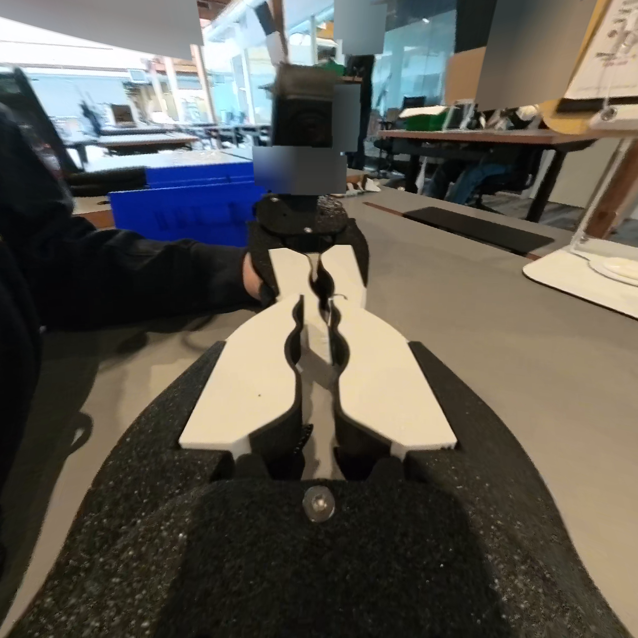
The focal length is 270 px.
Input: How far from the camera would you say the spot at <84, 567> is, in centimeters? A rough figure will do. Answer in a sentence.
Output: The range from the camera to the spot at <84, 567> is 4 cm.
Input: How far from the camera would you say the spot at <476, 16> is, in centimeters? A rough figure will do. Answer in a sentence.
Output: The range from the camera to the spot at <476, 16> is 139 cm.
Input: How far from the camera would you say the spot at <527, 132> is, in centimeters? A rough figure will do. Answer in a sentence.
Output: The range from the camera to the spot at <527, 132> is 151 cm.
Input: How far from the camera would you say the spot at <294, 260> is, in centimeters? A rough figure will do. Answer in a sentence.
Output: The range from the camera to the spot at <294, 260> is 19 cm.
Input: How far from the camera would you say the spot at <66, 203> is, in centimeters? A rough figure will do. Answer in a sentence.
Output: The range from the camera to the spot at <66, 203> is 26 cm.
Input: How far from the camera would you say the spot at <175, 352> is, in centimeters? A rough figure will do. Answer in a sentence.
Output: The range from the camera to the spot at <175, 352> is 25 cm.
